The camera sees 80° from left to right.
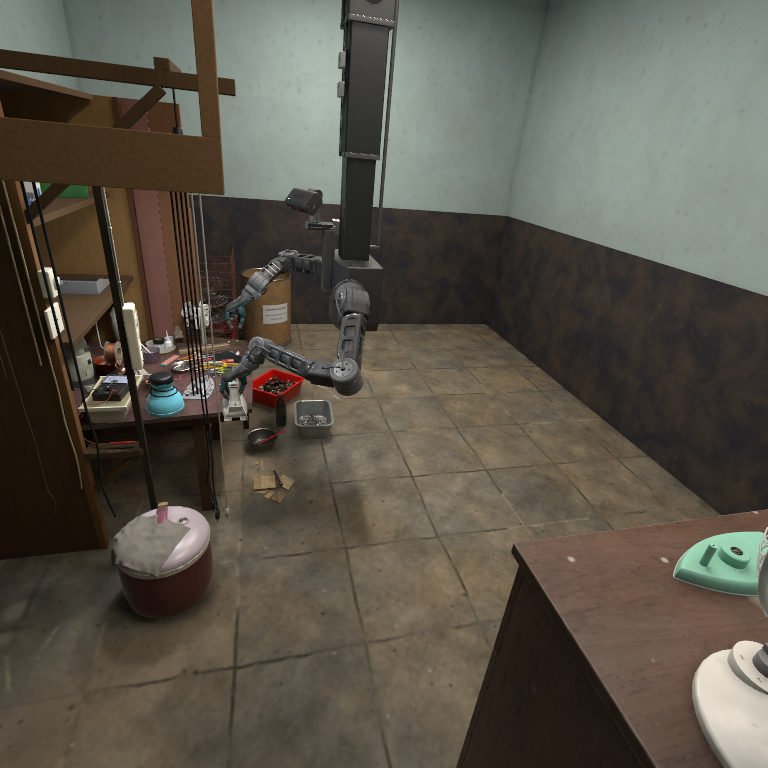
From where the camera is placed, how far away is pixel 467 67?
341.5cm

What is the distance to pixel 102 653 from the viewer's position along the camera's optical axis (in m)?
1.37

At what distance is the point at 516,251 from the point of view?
3.88 meters

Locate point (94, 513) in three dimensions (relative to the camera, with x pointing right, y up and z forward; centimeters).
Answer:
(-102.5, -45.9, 162.4)

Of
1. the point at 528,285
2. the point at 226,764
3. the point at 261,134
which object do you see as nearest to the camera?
the point at 226,764

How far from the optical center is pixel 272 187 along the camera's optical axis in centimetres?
347.3

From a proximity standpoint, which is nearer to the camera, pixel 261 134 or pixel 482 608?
pixel 482 608

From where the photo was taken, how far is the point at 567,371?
3.28m

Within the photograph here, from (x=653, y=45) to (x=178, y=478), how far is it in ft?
10.92

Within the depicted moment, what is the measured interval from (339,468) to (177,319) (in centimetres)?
104.6

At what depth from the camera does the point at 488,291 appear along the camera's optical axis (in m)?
4.31

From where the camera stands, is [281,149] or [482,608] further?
[281,149]

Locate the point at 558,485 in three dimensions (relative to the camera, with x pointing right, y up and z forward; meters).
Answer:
(0.872, -0.507, 2.293)

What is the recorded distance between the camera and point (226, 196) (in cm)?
342.7

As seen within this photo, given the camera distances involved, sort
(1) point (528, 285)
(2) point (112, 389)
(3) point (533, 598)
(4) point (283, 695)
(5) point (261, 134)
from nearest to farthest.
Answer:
(3) point (533, 598) → (4) point (283, 695) → (2) point (112, 389) → (5) point (261, 134) → (1) point (528, 285)

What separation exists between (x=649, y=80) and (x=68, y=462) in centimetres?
331.8

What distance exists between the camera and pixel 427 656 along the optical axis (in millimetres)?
1450

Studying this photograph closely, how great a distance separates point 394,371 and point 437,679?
216.5 centimetres

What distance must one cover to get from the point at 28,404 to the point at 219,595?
862 millimetres

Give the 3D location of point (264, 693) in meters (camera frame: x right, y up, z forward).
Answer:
(-0.341, -0.884, 1.311)

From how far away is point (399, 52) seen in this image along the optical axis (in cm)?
327.0

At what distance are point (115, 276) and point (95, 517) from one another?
0.89 m

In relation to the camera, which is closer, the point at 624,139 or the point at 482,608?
the point at 482,608
